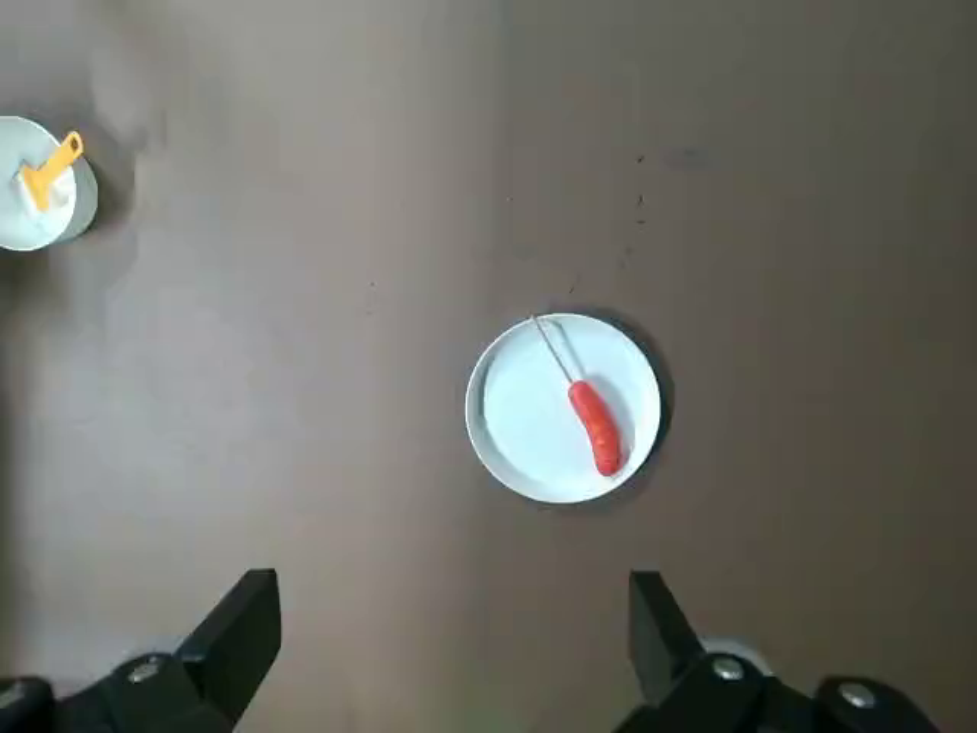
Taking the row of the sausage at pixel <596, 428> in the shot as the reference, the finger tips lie below it.
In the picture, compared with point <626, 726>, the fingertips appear higher.
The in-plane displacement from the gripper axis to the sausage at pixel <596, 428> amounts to 105 millimetres right and 46 millimetres down.
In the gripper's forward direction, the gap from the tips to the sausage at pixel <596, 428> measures 391 millimetres.
